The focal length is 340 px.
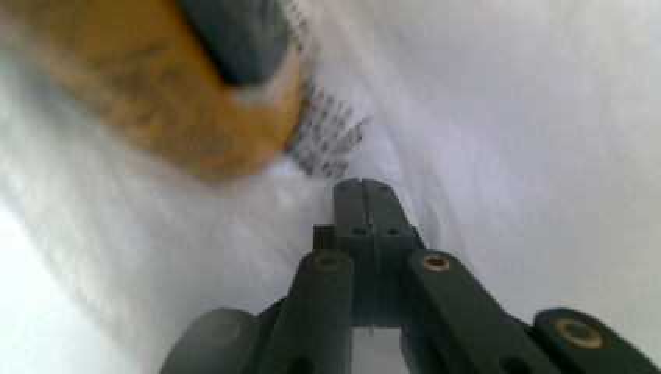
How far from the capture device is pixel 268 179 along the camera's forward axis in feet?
0.44

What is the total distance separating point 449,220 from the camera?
0.458ft

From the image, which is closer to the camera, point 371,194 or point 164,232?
point 371,194

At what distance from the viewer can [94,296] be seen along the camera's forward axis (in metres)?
0.13

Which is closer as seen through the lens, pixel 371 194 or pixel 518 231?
pixel 371 194

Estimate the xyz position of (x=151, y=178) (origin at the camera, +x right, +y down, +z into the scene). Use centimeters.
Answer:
(-7.2, -0.3, 13.6)

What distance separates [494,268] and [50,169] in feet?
0.62

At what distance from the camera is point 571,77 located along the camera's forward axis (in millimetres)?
151

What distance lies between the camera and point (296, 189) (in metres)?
0.14

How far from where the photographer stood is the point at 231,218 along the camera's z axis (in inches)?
5.31

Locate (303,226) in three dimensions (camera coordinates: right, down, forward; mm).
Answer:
(-10, 16, 131)

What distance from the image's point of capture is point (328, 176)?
0.442 ft

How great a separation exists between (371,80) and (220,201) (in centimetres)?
8.0

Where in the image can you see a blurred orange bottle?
[156, 86]

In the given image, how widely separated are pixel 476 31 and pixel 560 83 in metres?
0.04

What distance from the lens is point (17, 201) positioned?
0.13 m

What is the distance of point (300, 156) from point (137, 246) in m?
0.07
